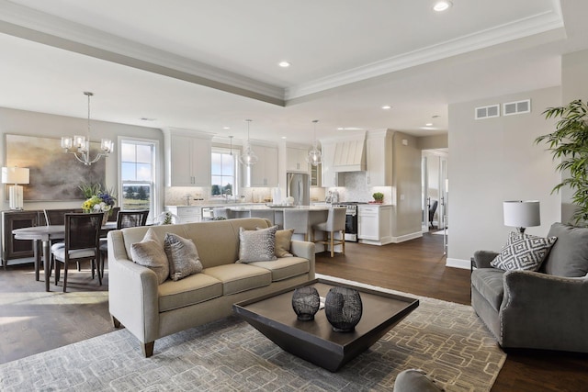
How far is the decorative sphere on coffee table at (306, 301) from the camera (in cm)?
224.0
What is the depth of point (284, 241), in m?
3.949
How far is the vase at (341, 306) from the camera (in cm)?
208.2
